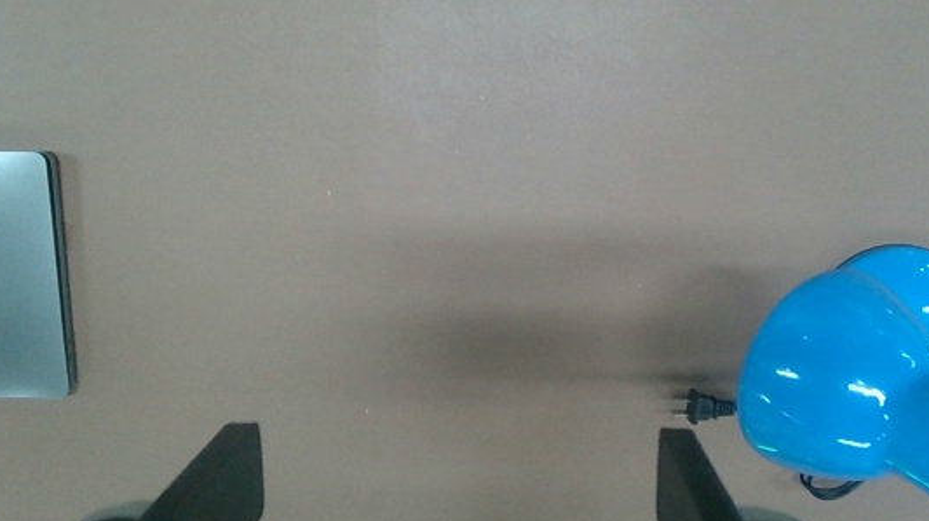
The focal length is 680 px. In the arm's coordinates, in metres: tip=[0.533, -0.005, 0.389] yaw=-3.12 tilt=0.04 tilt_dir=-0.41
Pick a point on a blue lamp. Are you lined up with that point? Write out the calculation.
Blue lamp: pixel (853, 394)
Spot straight below the gripper: (510, 222)
Offset right in the image: about 0.171 m
Offset up in the image: about -0.054 m
Image right, in the arm's axes = (cos(yaw), sin(yaw)) = (cos(-3.12), sin(-3.12)) = (-1.000, -0.022)
Image up, in the arm's axes = (-sin(yaw), cos(yaw)) = (0.022, -1.000)
Move = offset right * image right + offset up * image up = 0.171 * (-1.000, -0.022) + (-0.054) * (0.022, -1.000) = (-0.172, 0.050) m
Goal = tip + move = (0.533, -0.005) + (-0.172, 0.050) = (0.361, 0.045) m
Length of the move = sqrt((-0.172)^2 + 0.050^2) = 0.179 m
Lined up (within 0.02 m)? 0.179 >= 0.02, so no
